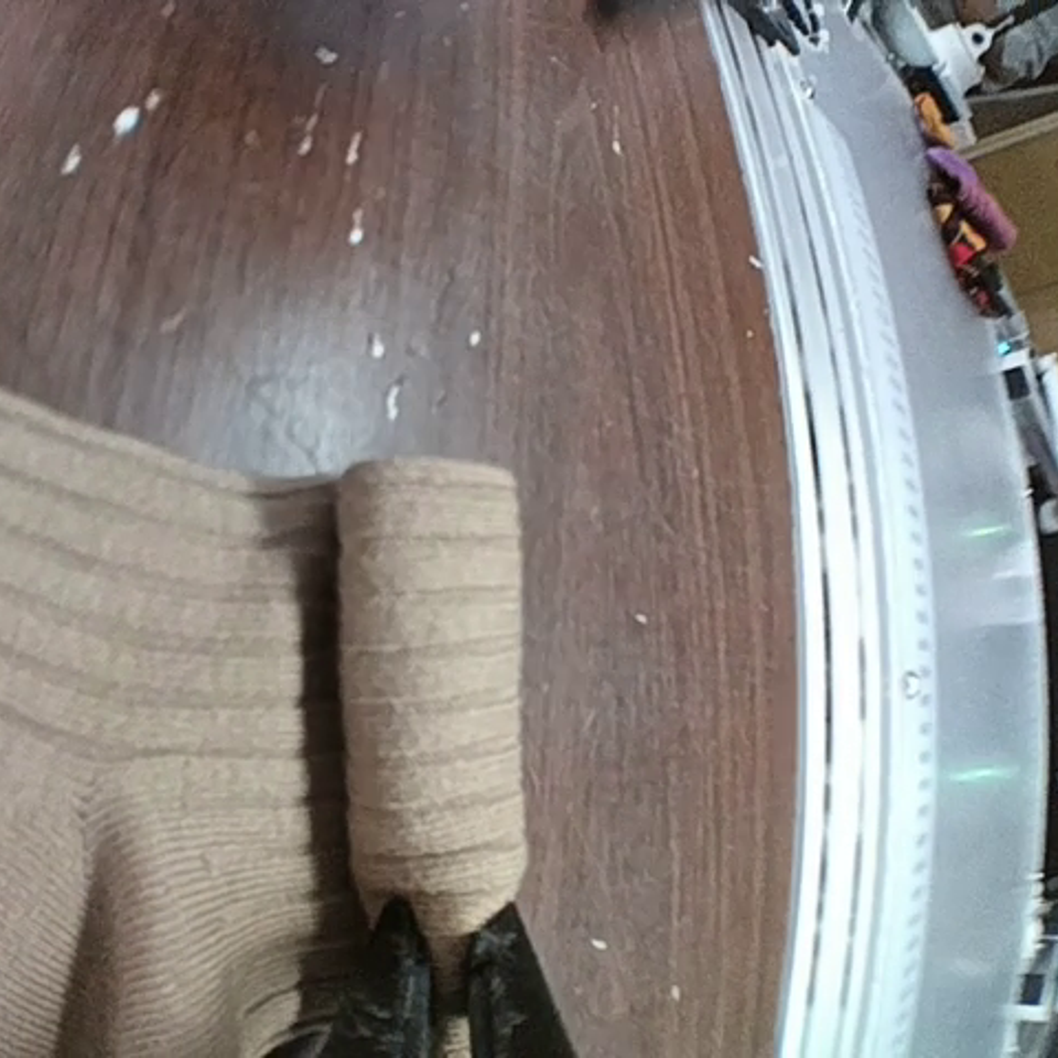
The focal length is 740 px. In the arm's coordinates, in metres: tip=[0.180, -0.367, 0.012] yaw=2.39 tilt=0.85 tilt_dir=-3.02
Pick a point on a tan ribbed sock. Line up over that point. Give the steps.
Tan ribbed sock: at (36, 660)
Where the gripper would land: (412, 920)
Offset right in the image ~ -0.053 m
Offset up in the image ~ 0.036 m
Image right, in the arm's axes = (cos(yaw), sin(yaw)) = (cos(2.39), sin(2.39)) = (-0.731, 0.683)
Image up, in the arm's axes = (-sin(yaw), cos(yaw)) = (-0.683, -0.731)
Move = offset right * image right + offset up * image up = -0.053 * (-0.731, 0.683) + 0.036 * (-0.683, -0.731) = (0.014, -0.063) m
Goal = tip + move = (0.180, -0.367) + (0.014, -0.063) = (0.194, -0.430) m
Length of the move = sqrt(0.014**2 + (-0.063)**2) = 0.065 m
Lined up before moving (within 0.02 m)? 0.065 >= 0.02, so no
